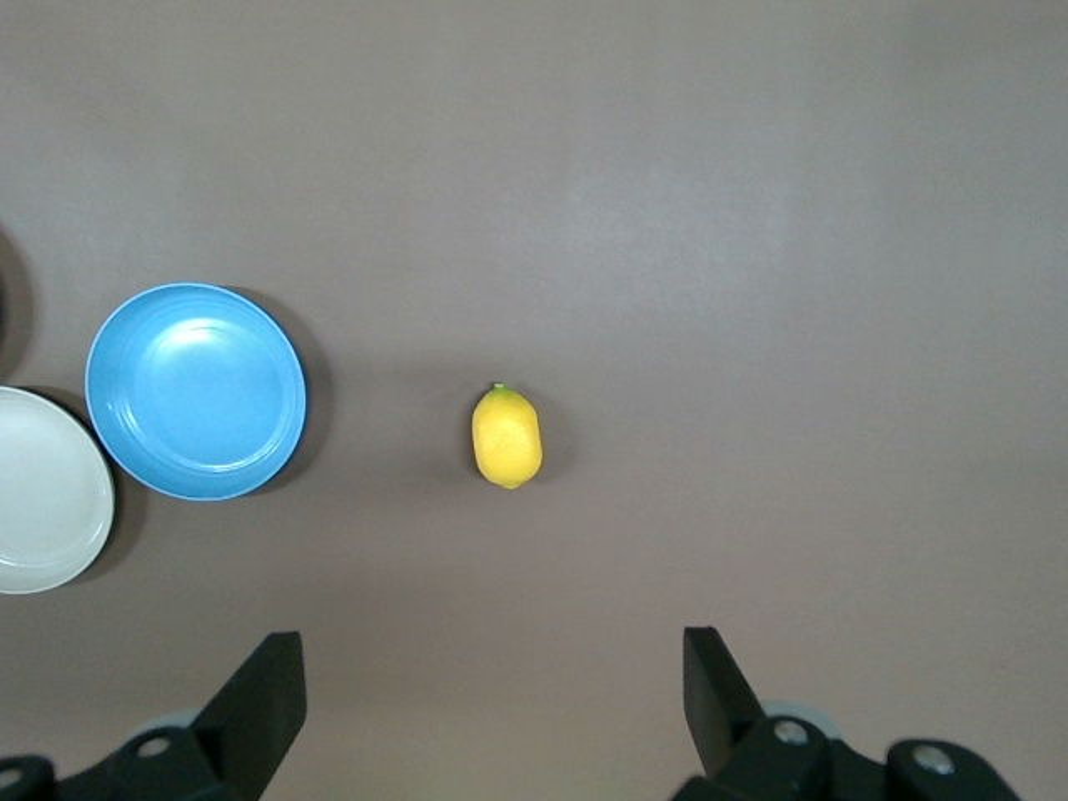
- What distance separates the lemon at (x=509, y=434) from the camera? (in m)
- 0.544 metres
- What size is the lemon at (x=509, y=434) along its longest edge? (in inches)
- 3.7 inches
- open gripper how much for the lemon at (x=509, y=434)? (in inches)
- 2.4 inches
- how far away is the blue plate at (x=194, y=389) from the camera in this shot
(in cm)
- 59.4 centimetres
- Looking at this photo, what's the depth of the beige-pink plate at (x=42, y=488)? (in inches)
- 23.9 inches
